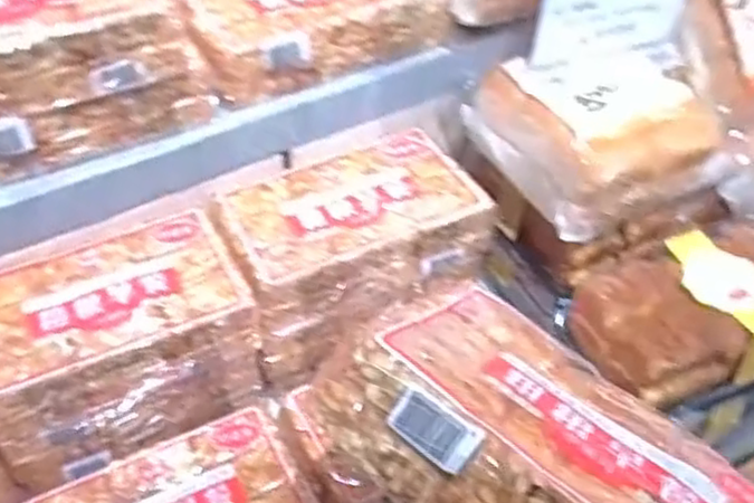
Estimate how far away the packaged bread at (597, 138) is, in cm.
72.0
